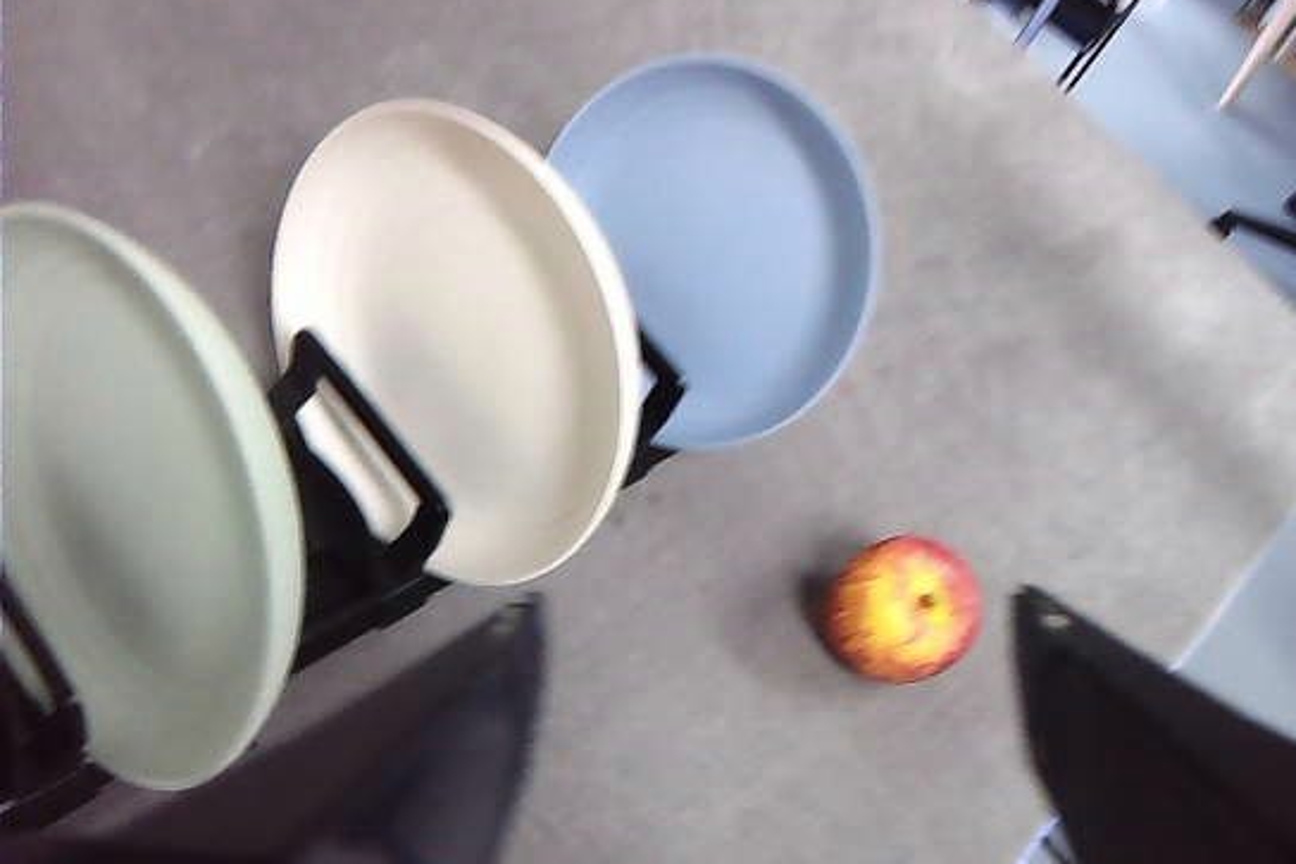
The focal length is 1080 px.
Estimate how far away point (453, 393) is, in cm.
47.9
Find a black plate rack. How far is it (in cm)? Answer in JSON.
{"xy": [368, 584], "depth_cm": 47.1}
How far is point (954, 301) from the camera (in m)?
0.76
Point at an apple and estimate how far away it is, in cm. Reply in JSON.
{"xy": [901, 608], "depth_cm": 52.2}
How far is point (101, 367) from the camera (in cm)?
37.6
